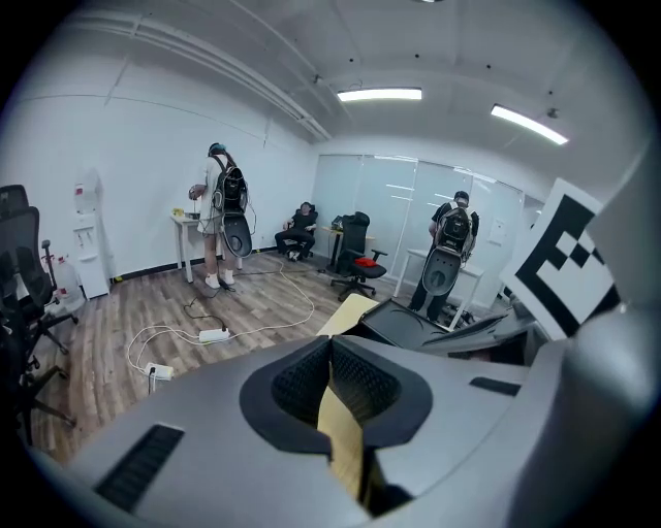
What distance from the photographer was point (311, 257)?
3252 mm

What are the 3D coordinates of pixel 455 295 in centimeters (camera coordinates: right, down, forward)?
(231.8, 60.8, 238.5)

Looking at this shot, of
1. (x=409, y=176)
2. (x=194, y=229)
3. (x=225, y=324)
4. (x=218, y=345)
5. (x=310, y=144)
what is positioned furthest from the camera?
(x=310, y=144)

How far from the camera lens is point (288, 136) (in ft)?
8.29

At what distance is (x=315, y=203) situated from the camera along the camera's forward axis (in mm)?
3454

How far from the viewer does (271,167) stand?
97.37 inches

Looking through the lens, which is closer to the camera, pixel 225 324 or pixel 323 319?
pixel 225 324

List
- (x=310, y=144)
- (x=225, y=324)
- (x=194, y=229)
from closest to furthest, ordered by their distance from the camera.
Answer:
1. (x=225, y=324)
2. (x=194, y=229)
3. (x=310, y=144)

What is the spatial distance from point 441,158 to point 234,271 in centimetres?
389.8

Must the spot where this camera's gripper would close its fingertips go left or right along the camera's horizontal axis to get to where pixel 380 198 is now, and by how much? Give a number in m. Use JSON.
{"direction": "right", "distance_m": 0.970}

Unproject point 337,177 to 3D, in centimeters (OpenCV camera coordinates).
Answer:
(16.0, -182.2, 310.8)

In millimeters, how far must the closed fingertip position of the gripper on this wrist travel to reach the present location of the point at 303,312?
1461

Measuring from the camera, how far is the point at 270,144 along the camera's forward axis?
7.479ft

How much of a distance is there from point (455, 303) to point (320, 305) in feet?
8.00

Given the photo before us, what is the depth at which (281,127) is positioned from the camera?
2.31 metres

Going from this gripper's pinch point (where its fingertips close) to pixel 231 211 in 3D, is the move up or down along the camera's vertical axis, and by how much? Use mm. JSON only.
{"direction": "up", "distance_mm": 524}

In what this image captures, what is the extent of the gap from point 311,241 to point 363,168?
1.82 metres

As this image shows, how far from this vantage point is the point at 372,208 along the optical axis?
9.563 ft

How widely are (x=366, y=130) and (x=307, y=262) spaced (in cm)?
299.5

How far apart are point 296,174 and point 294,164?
219mm

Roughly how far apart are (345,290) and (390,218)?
1.79 meters

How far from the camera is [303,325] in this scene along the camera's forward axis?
4.285 feet

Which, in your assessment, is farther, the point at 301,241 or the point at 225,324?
the point at 301,241

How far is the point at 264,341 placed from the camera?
1.04 m

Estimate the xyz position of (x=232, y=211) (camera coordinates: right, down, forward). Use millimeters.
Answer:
(-904, -474, 1287)

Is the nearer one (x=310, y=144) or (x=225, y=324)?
(x=225, y=324)

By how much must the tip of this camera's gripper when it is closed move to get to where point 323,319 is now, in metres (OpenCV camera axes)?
(-0.065, 0.491, 1.334)
